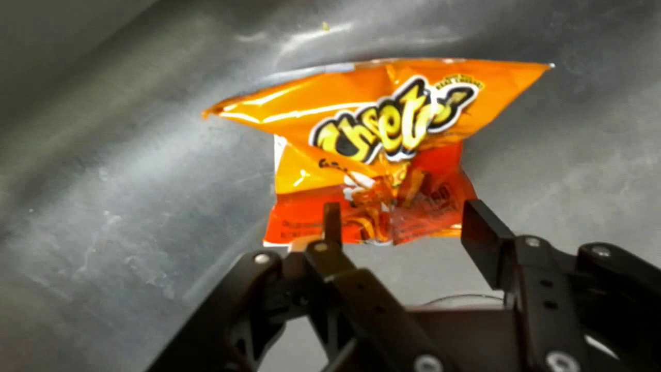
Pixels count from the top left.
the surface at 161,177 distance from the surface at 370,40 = 129 millimeters
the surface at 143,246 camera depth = 219 millimeters
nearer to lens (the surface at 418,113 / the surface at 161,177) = the surface at 418,113
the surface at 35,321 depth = 216 millimeters
